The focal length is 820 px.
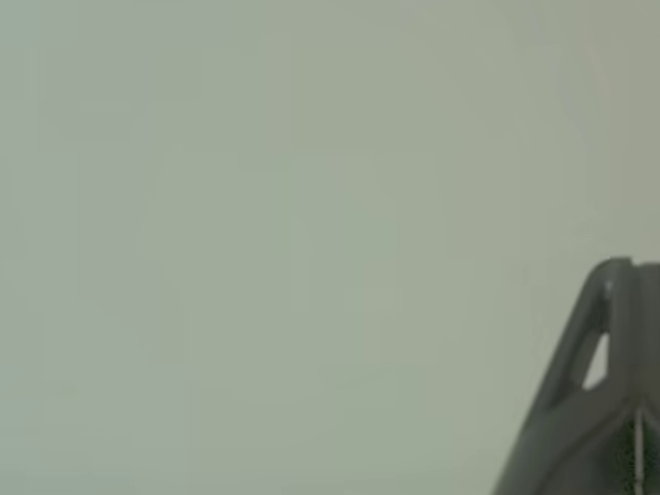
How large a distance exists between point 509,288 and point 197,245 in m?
0.288

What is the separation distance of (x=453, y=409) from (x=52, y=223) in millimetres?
416

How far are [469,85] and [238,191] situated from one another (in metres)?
0.226

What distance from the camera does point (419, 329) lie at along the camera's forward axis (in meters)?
0.842

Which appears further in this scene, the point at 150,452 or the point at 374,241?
the point at 150,452

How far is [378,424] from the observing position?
0.913 metres

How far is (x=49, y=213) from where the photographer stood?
816mm

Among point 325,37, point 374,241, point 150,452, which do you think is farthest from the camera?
point 150,452

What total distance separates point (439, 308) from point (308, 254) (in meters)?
0.135

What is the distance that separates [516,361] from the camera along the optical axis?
2.785 feet

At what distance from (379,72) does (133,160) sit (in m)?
0.222

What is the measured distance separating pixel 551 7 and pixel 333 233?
28.9cm

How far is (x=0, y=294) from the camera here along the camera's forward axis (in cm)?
87.1

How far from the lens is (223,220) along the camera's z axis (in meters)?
0.798

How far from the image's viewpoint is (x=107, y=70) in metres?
0.738

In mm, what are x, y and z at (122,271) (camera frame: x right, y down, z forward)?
(-178, 21, 838)

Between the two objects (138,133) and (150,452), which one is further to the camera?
(150,452)

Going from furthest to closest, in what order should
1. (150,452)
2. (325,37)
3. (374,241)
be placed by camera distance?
(150,452)
(374,241)
(325,37)

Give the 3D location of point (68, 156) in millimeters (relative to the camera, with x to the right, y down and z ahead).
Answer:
(-208, -77, 783)

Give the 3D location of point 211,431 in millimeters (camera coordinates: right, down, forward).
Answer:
(-115, 191, 941)

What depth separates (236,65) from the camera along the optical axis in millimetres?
722

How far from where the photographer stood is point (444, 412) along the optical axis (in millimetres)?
896
